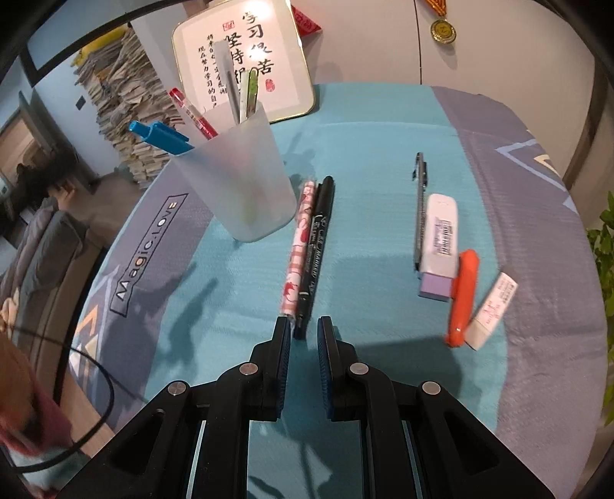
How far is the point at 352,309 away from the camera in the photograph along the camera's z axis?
0.14 metres

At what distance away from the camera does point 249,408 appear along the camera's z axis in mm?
64

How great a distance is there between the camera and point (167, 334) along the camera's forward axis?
0.16m

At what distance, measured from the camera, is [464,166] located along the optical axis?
0.18 m

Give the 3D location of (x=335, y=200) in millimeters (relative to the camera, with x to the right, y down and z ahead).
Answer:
(26, -51, 192)

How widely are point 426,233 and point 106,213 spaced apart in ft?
7.50

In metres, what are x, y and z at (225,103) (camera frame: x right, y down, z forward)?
(-0.062, -0.124, 0.147)

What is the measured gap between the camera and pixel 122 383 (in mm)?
146

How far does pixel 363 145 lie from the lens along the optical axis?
22.4 centimetres

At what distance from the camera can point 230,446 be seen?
0.147 feet

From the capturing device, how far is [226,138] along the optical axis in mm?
113

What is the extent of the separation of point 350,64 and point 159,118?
2.828 ft

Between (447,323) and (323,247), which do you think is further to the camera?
(323,247)

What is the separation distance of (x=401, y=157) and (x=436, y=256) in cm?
12.4

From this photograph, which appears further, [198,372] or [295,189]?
[295,189]

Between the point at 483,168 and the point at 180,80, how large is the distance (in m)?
0.42

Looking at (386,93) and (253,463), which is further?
(386,93)

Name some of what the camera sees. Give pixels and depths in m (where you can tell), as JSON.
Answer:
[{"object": "pink patterned pen", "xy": [298, 245], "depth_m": 0.167}, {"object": "orange marker", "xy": [463, 295], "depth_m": 0.119}, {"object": "black cable", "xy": [111, 393]}, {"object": "blue pen", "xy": [161, 135], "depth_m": 0.097}, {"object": "medal", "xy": [443, 28]}, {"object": "dark pen", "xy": [419, 203], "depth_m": 0.167}]
